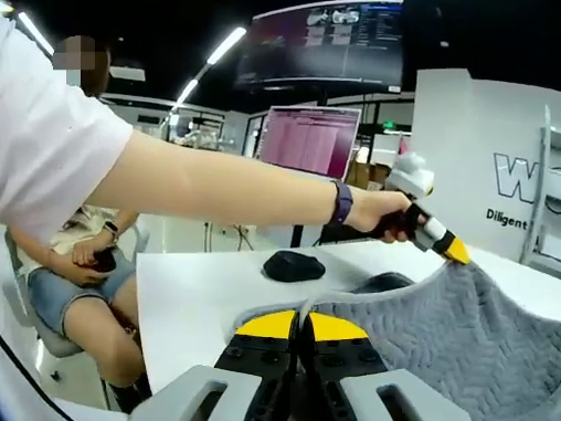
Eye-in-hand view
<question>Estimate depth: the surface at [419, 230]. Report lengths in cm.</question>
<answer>29.8</answer>
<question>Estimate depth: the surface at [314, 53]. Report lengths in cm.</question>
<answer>61.3</answer>
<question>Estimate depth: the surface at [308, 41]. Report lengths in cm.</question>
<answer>61.6</answer>
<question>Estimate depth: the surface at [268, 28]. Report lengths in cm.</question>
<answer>68.2</answer>
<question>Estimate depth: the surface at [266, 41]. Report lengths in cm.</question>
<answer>69.3</answer>
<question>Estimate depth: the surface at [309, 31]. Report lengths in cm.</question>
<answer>60.8</answer>
